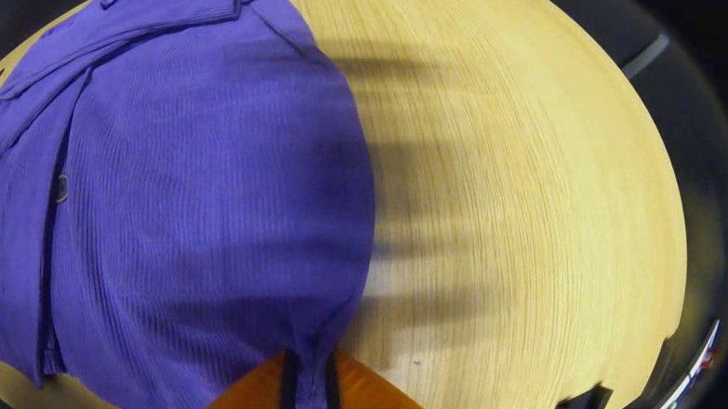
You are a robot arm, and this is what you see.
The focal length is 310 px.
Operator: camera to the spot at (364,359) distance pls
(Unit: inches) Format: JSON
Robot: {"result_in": 4.9}
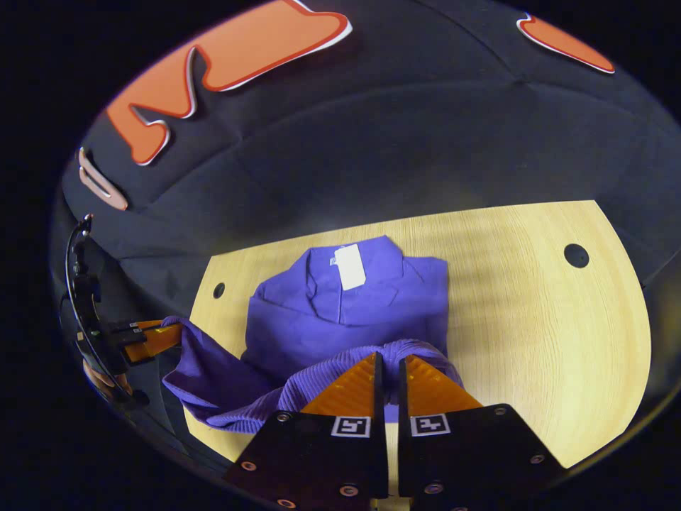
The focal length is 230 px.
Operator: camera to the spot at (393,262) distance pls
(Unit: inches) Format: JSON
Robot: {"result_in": 15.2}
